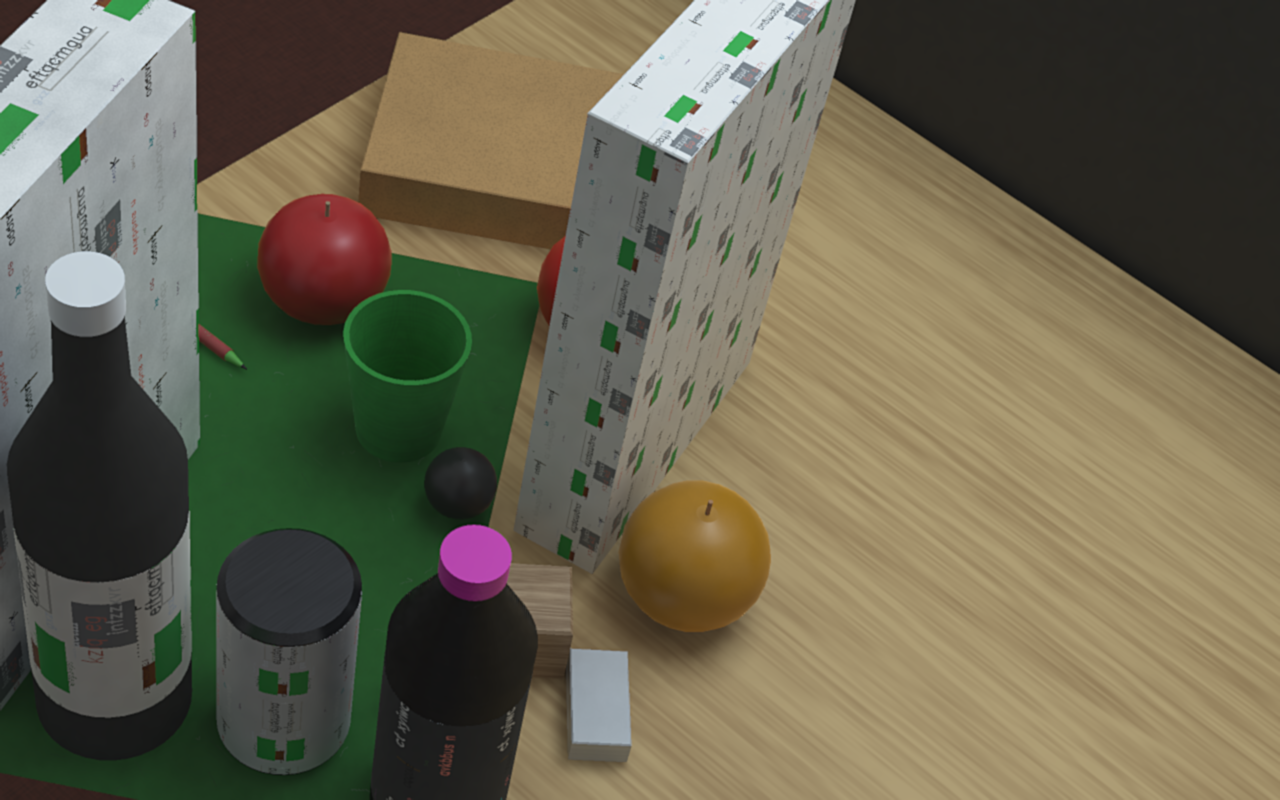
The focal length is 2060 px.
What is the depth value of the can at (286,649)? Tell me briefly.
Somewhere near 36.5in.
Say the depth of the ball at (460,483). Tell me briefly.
43.5in from the camera.
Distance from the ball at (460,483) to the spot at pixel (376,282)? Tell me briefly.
I get 5.7in.
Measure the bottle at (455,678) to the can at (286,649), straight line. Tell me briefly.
That's roughly 3.5in.
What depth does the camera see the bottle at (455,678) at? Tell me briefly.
34.9in from the camera.
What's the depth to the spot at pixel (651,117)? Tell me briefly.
About 35.7in from the camera.
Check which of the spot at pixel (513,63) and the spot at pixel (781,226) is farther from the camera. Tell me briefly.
My answer is the spot at pixel (513,63).
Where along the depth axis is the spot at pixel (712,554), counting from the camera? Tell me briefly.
It's roughly 41.6in from the lens.
